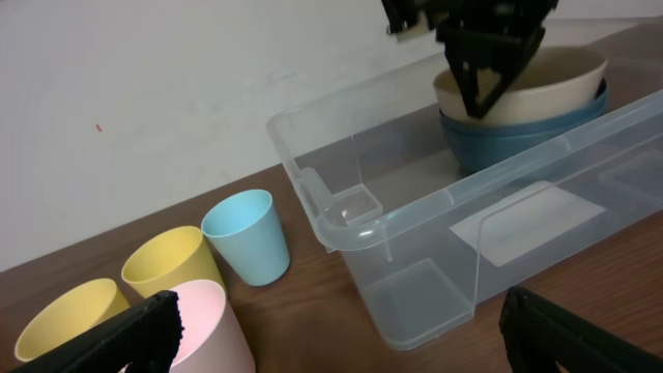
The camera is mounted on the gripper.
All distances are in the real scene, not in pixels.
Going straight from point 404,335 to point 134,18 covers 21.2 in.
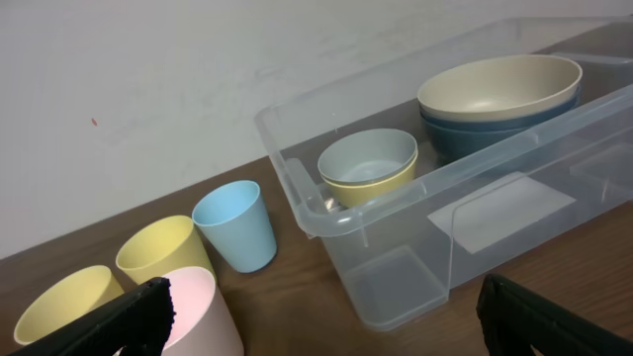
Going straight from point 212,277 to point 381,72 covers 13.0 in.
